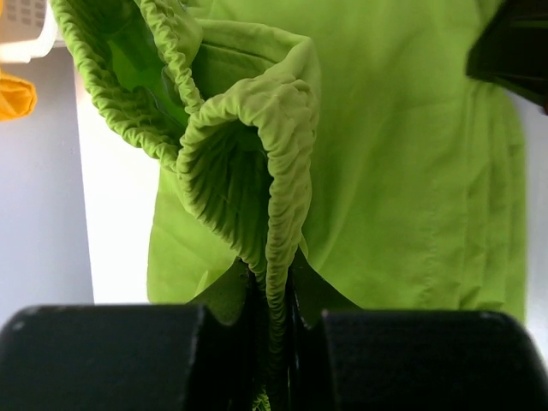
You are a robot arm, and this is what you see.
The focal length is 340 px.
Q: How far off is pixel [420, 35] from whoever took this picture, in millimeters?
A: It's roughly 188 millimeters from the lens.
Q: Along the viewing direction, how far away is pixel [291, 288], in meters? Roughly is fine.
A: Looks like 0.10 meters.
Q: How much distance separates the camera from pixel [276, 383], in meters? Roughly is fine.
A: Maybe 0.10 meters.
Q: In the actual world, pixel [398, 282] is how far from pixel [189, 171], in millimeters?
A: The distance is about 161 millimeters.
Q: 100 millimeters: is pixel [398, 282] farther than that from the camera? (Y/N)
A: Y
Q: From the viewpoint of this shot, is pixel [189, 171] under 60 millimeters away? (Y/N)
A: N
